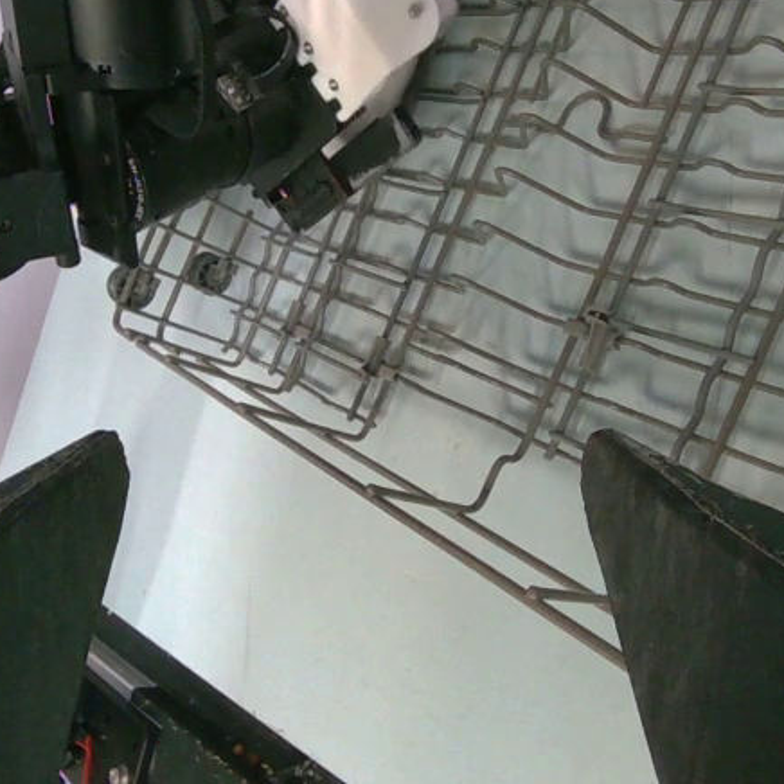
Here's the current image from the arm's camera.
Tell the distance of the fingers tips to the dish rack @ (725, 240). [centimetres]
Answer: about 26 centimeters
